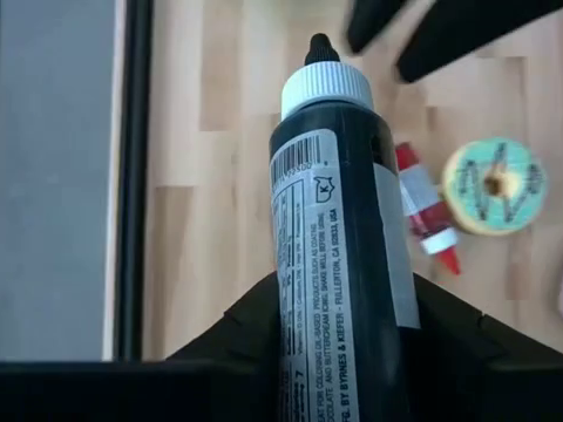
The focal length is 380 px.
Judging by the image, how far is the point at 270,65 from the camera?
37.5 cm

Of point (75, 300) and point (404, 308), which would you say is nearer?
point (404, 308)

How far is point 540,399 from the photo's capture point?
4.6cm

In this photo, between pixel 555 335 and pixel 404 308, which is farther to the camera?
pixel 555 335

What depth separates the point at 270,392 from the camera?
7.0cm

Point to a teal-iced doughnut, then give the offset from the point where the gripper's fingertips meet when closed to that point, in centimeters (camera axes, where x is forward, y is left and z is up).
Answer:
[500, 185], offset (19.3, -16.3, 4.1)

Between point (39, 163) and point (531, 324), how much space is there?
158.4 cm

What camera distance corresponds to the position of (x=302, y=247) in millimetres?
78

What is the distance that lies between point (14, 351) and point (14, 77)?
990 mm

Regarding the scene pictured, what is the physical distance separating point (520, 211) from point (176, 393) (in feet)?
1.081

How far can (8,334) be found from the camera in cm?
140.4

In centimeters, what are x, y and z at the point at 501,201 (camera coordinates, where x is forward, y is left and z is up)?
(29.9, -18.1, 0.8)

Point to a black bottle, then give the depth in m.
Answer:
(340, 270), 0.073 m

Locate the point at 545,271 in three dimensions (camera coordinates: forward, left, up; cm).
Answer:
(31.4, -23.1, -5.3)

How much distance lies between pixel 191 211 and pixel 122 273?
0.087 meters

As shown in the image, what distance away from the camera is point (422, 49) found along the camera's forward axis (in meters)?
0.122

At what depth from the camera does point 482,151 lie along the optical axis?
0.992 feet

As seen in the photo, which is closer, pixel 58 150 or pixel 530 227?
pixel 530 227

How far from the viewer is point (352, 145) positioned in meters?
0.086
